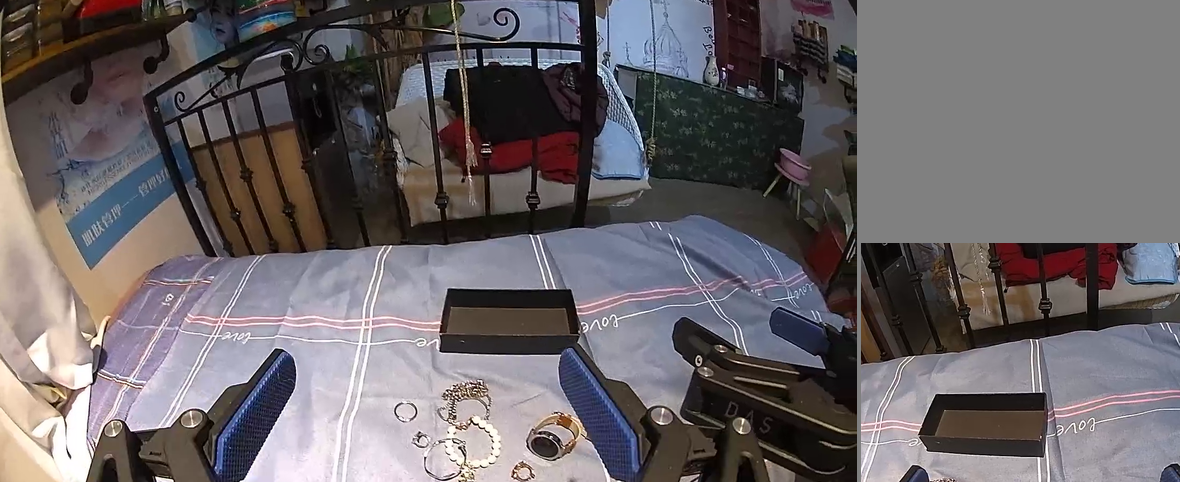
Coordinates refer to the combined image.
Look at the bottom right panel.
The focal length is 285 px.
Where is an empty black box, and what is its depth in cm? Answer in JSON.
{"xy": [986, 426], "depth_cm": 46.9}
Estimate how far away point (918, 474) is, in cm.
9.5
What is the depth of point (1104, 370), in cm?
52.2
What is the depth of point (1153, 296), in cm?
113.9
